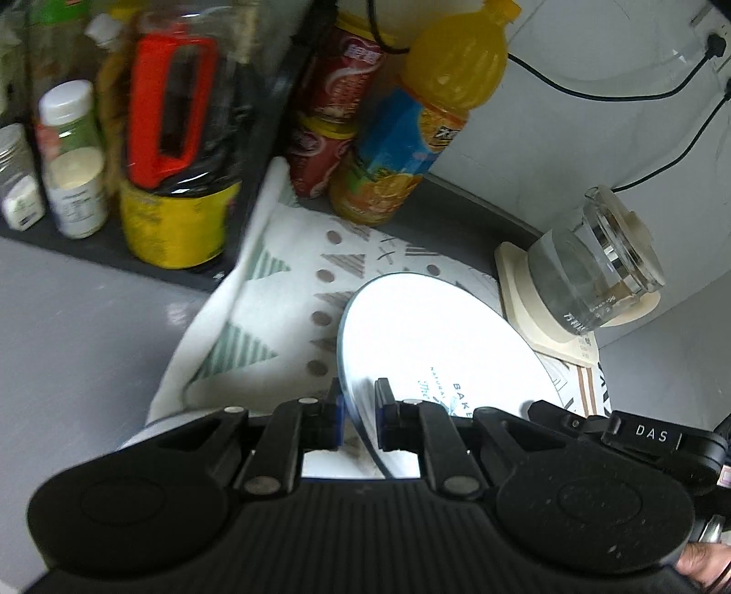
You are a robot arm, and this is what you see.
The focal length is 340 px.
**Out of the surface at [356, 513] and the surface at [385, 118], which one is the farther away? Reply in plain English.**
Looking at the surface at [356, 513] and the surface at [385, 118], the one further back is the surface at [385, 118].

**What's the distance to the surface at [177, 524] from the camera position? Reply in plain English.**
The surface at [177, 524] is at a depth of 0.044 m.

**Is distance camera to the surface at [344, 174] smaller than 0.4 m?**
yep

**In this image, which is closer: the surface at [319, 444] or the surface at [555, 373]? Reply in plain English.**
The nearer to the camera, of the surface at [319, 444] and the surface at [555, 373], is the surface at [319, 444].

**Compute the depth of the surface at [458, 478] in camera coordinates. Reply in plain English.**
The surface at [458, 478] lies at roughly 0.062 m from the camera.

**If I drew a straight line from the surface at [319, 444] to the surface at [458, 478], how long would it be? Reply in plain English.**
The actual distance between the surface at [319, 444] and the surface at [458, 478] is close to 0.055 m.

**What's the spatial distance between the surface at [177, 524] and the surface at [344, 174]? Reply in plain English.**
The surface at [177, 524] and the surface at [344, 174] are 0.329 m apart.

